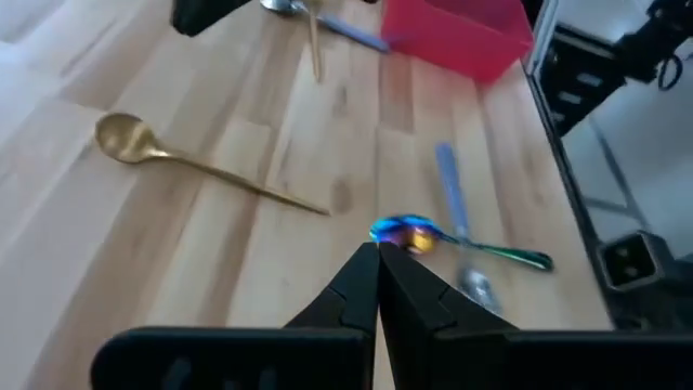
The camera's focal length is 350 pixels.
Report the depth value at the point at (296,42). [meters] Just the number.
0.396
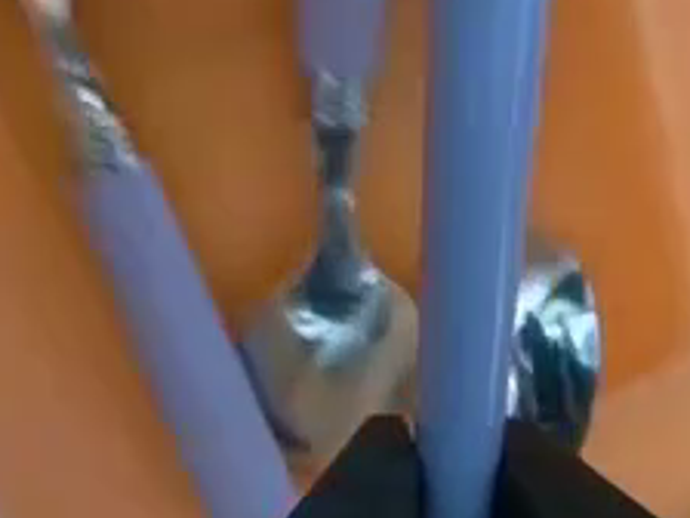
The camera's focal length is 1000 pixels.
Report the depth value at the point at (266,251). [meters] Just the number.
0.182
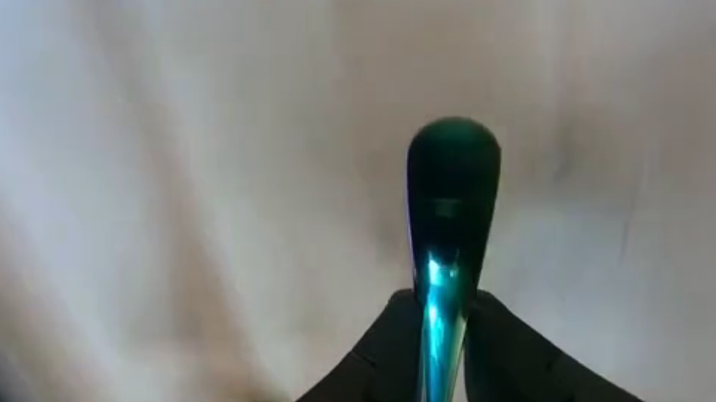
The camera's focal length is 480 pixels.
Report the depth value at the iridescent spoon at (443,220). [meters] Just the number.
0.080
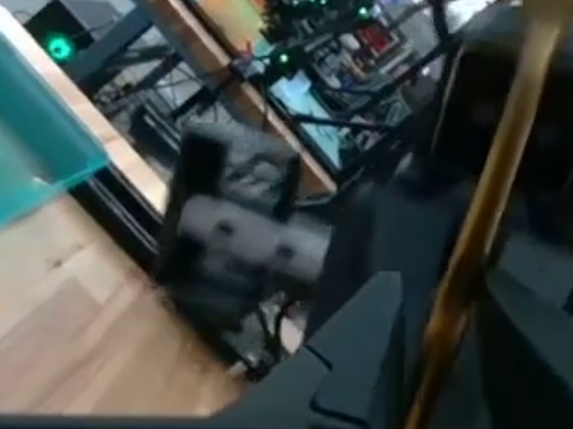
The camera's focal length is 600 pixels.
Report the depth value at the point at (201,244). [meters] Just the number.
0.204
